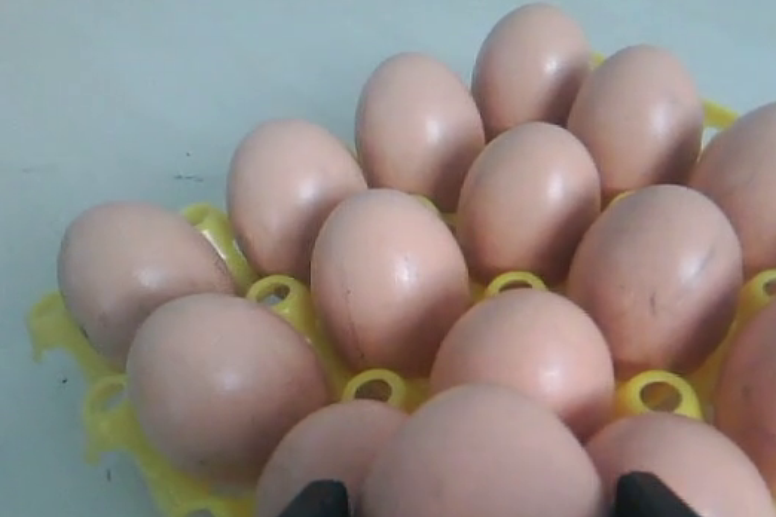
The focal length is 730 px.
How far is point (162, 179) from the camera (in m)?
0.329
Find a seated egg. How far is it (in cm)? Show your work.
Pixel: (391, 275)
Edge pixels: (390, 190), (390, 367)
Apparent size = 367 - 190 = 177 px
Actual size ≈ 4.5 cm
Depth = focal length · actual size / apparent size = 730 · 4.5 / 177 = 18.6 cm
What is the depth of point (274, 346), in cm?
17.1
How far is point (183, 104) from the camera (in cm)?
37.0
